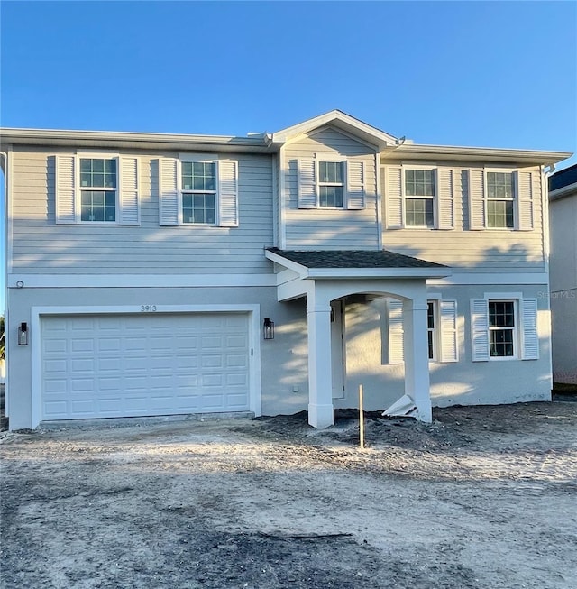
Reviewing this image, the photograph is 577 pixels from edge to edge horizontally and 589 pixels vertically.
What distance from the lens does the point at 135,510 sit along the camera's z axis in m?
5.71

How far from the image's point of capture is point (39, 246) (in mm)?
11070

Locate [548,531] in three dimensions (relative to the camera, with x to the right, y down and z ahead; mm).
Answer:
(2280, 2079, 5094)

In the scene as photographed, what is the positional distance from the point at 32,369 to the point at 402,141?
8.51 m

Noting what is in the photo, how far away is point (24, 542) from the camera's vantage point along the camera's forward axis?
4.89 metres

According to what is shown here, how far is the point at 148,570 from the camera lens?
14.0 feet

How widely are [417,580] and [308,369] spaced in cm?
670

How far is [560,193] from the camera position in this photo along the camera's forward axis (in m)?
16.4

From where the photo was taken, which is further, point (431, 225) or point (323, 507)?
point (431, 225)

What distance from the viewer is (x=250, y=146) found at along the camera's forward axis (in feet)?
38.6

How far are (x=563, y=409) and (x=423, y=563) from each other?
9.04 meters

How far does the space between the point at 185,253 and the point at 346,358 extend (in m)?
3.94

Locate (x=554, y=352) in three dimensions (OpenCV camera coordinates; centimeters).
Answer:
(766, 166, 1677)

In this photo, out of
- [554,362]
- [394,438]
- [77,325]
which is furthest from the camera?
[554,362]

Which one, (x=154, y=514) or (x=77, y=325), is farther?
(x=77, y=325)

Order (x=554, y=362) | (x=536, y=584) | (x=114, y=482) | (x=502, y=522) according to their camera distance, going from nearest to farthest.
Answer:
(x=536, y=584)
(x=502, y=522)
(x=114, y=482)
(x=554, y=362)

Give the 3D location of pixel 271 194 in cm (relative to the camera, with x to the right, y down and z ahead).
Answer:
(-35, -208, 1206)

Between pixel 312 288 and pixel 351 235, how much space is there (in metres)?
2.31

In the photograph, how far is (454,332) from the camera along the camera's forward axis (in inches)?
501

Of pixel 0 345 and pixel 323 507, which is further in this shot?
pixel 0 345

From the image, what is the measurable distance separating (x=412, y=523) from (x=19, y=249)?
8.90m

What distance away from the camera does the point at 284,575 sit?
164 inches

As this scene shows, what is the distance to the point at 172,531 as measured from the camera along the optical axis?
5.08 meters
